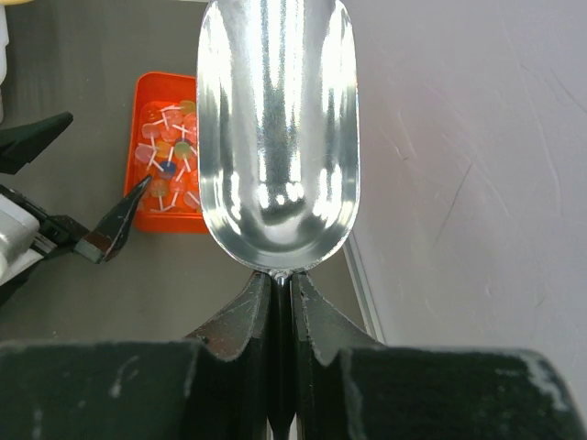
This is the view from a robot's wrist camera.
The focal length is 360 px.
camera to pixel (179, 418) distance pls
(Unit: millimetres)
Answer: approx. 29 mm
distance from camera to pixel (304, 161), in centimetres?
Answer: approx. 12.8 cm
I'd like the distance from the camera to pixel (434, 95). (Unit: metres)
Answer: approx. 0.362 m
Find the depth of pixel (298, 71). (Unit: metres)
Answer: approx. 0.120 m
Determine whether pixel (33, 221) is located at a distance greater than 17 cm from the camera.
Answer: yes
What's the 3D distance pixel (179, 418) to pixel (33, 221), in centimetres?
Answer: approx. 24.7 cm
